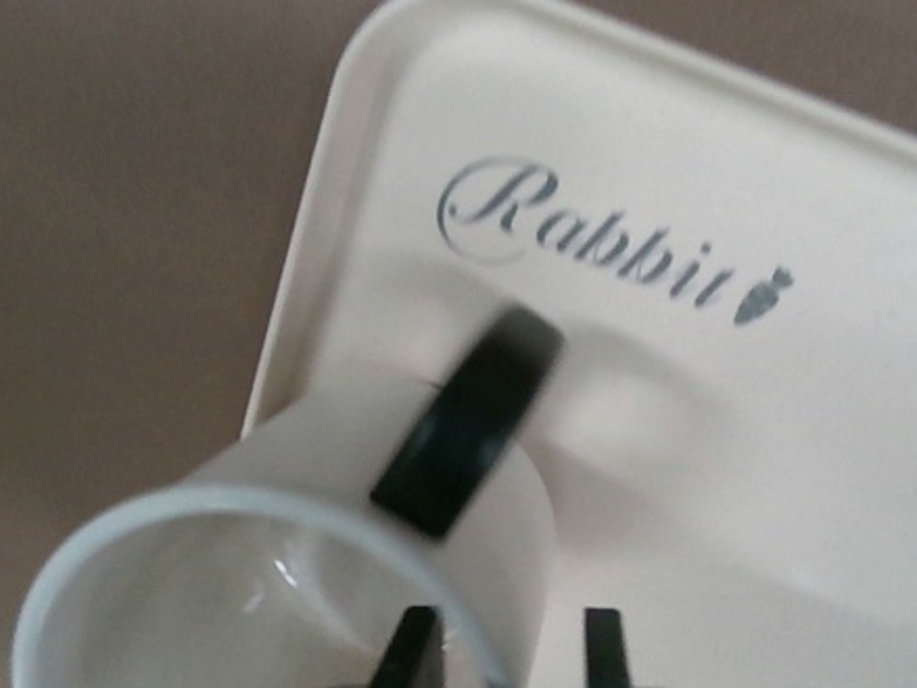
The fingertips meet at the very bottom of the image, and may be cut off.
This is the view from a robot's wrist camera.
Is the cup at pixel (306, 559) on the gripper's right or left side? left
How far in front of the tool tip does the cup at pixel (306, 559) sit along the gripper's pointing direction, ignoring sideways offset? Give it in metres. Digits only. 0.057
